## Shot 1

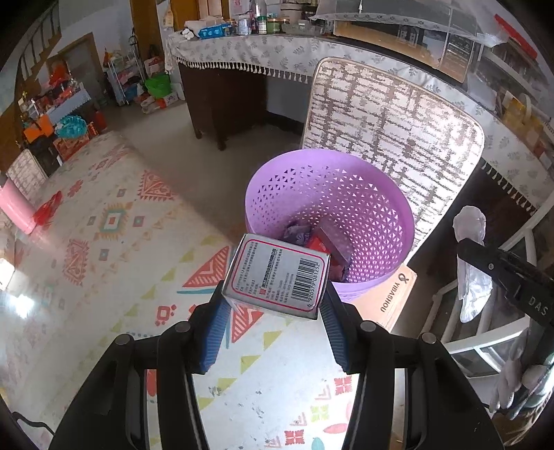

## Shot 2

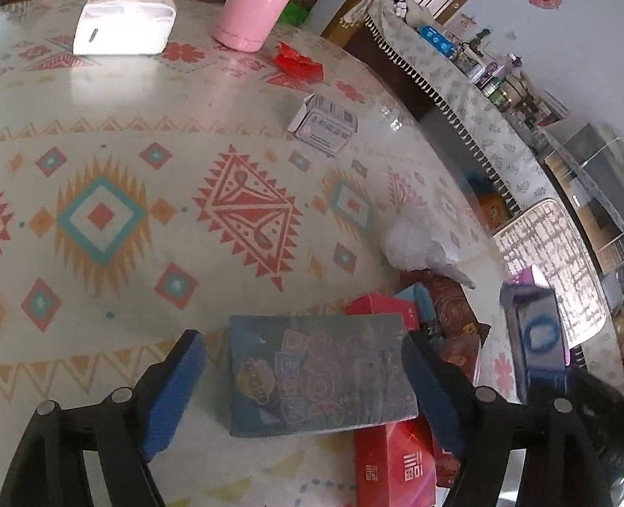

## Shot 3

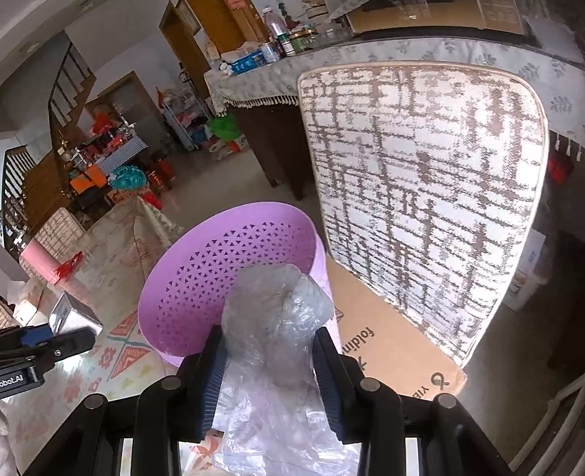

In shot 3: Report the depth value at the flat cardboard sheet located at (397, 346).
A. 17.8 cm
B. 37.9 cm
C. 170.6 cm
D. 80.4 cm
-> B. 37.9 cm
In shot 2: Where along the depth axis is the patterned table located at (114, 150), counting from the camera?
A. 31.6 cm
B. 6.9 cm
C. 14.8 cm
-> C. 14.8 cm
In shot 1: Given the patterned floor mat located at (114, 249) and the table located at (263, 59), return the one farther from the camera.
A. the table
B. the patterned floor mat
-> A. the table
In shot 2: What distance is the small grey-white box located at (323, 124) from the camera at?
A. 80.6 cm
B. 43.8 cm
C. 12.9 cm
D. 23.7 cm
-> D. 23.7 cm
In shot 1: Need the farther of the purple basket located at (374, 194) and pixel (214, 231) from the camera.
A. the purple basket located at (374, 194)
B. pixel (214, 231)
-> A. the purple basket located at (374, 194)
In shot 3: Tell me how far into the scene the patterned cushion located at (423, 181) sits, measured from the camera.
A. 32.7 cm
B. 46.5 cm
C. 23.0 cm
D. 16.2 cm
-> A. 32.7 cm
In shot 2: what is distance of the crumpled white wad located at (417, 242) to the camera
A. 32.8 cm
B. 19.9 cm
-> B. 19.9 cm
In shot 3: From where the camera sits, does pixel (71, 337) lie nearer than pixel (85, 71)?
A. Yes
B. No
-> A. Yes
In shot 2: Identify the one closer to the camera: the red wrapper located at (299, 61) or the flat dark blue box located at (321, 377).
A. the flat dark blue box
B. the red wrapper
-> A. the flat dark blue box
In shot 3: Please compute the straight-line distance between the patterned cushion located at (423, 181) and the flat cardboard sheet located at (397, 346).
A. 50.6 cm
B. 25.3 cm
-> B. 25.3 cm
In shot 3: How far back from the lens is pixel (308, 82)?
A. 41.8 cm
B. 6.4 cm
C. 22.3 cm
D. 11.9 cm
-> A. 41.8 cm
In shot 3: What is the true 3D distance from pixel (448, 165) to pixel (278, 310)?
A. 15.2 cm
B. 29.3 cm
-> B. 29.3 cm
